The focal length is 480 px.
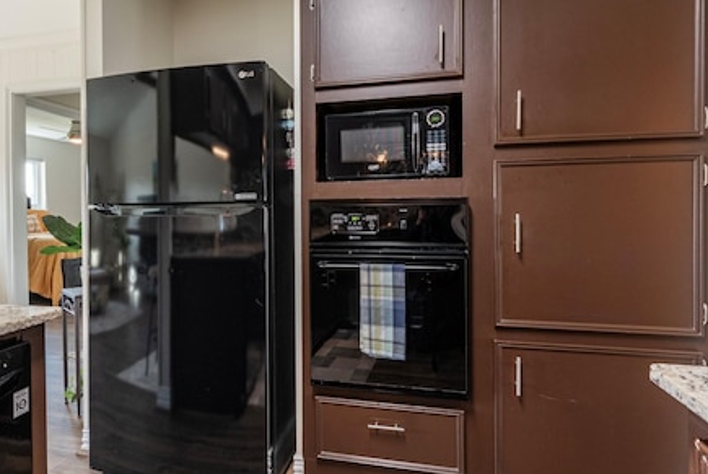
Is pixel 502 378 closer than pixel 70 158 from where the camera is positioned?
Yes

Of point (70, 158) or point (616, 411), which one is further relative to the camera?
point (70, 158)

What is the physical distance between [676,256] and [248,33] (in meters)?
2.41

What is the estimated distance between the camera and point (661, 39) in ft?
6.06

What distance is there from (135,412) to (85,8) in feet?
6.32

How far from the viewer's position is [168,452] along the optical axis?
200 cm

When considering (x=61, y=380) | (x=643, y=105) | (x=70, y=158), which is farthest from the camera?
(x=70, y=158)

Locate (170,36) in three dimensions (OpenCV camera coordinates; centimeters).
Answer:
(-117, -127, 283)

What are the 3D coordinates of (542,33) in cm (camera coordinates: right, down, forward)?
(70, -77, 190)

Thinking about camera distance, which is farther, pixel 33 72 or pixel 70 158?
pixel 70 158

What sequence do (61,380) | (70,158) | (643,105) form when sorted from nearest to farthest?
(643,105) → (61,380) → (70,158)

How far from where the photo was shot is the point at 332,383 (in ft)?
6.81

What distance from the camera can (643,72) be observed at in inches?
73.3

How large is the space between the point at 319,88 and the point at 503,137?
77 centimetres

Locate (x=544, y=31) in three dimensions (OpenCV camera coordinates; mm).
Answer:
(704, -781, 1898)

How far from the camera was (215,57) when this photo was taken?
2.84m

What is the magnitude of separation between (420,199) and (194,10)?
200cm

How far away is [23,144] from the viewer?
3.85 m

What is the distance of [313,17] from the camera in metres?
2.02

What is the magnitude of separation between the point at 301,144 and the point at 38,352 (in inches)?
51.5

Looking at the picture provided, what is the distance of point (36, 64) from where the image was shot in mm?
3679

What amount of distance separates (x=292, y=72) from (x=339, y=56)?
90 cm

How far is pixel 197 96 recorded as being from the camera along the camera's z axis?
6.20 feet
